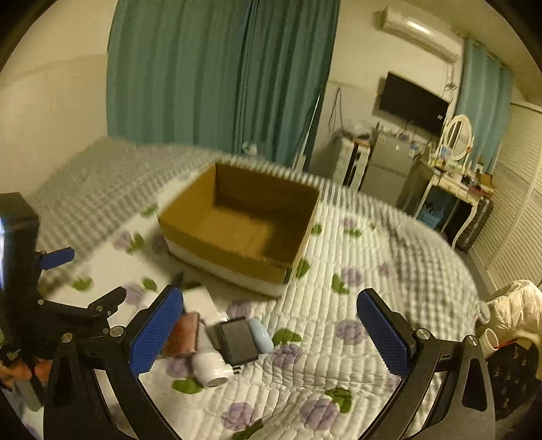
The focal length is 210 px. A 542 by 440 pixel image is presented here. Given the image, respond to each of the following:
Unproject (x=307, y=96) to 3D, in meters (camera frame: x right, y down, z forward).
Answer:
(0.381, -1.351, 1.836)

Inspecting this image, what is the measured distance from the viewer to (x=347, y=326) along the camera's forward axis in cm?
26.9

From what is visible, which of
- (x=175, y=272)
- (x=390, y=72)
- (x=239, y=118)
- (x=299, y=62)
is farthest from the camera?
(x=239, y=118)

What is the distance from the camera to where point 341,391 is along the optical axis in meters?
0.182

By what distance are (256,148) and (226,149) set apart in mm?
705

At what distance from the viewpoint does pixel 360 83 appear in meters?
1.548

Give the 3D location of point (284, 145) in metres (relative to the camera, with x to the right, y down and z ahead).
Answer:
(0.153, -0.904, 2.183)

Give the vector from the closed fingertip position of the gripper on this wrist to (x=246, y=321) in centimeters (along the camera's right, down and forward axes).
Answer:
(-3.3, 9.0, 13.2)

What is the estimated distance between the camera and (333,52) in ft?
4.784

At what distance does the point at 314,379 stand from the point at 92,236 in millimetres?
436

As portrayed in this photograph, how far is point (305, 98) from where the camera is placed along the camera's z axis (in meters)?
1.844

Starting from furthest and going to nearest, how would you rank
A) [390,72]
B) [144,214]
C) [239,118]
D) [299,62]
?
1. [239,118]
2. [299,62]
3. [390,72]
4. [144,214]

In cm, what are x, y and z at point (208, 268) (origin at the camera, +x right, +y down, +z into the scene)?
(-9.8, 6.6, 32.0)

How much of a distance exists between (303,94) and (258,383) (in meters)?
2.283

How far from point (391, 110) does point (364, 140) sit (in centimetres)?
53.6

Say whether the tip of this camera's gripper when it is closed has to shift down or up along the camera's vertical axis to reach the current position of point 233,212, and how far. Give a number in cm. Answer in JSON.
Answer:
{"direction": "up", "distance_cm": 7.0}

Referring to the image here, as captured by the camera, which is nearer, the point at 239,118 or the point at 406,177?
the point at 406,177

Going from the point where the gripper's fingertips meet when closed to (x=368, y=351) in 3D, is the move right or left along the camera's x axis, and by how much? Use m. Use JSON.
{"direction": "right", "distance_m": 0.128}

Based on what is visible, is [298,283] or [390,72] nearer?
[298,283]

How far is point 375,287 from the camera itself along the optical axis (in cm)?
32.5

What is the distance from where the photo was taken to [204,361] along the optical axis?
21.1 centimetres

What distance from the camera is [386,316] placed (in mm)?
74

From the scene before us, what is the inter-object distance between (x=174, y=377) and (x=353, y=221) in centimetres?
48.6

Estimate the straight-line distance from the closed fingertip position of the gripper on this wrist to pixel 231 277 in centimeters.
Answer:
19.7

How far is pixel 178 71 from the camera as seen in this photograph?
1013 mm

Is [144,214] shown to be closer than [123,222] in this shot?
No
